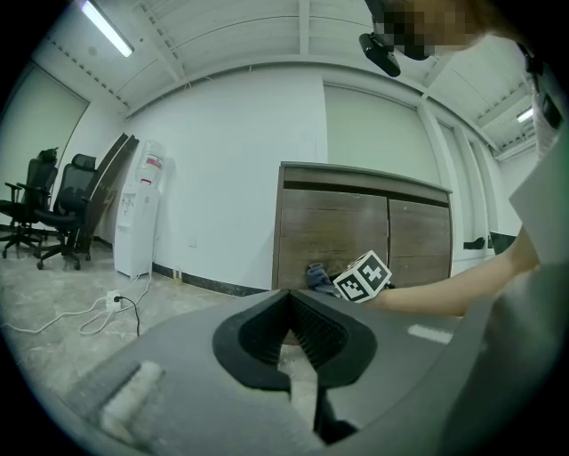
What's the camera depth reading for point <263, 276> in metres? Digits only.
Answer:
0.915
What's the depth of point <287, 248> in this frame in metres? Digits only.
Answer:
0.394
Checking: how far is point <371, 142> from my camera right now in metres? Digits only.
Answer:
1.074
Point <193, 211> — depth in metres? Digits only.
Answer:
0.998
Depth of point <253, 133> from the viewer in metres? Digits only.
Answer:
1.022
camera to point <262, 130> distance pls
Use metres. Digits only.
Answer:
1.020
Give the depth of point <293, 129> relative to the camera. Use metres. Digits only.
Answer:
1.004
